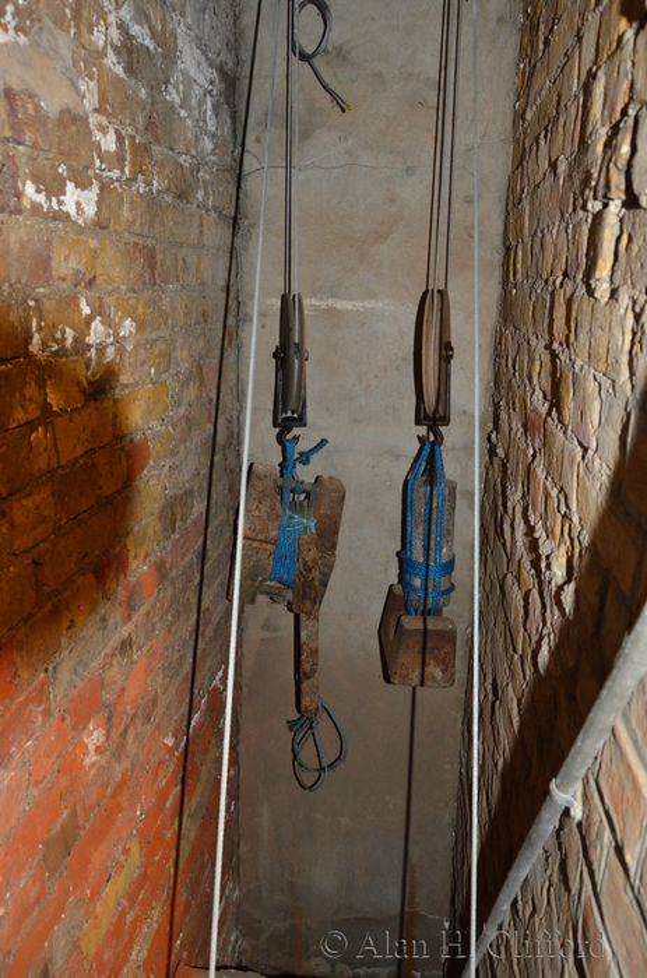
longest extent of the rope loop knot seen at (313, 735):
0.20 metres
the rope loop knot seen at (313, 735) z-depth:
1.86 metres
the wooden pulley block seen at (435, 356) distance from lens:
1.46 metres
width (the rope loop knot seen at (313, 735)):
0.12 metres
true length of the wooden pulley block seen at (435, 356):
0.24 metres
